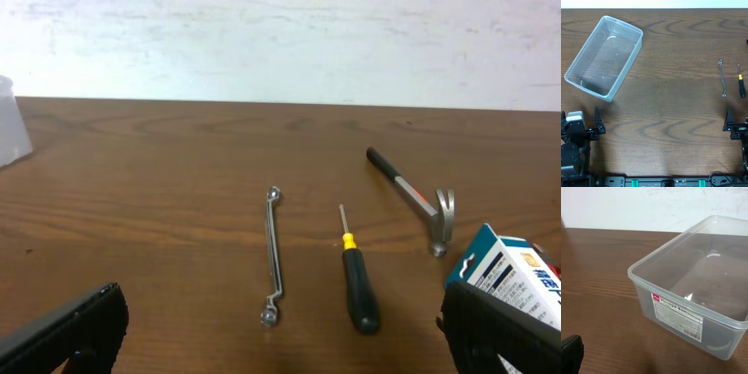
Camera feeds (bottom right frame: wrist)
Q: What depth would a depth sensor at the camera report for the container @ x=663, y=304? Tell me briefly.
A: The container @ x=663, y=304 lies at roughly 229 mm from the camera.
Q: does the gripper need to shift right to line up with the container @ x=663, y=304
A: No.
